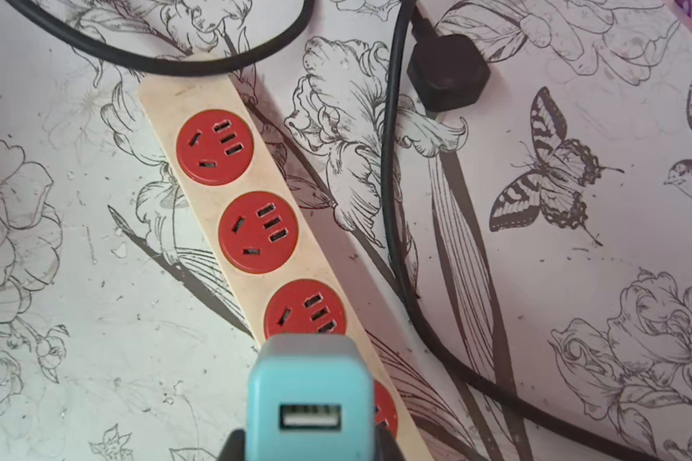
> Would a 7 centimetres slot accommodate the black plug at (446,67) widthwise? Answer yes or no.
yes
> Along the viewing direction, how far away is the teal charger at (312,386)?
approximately 8.1 centimetres
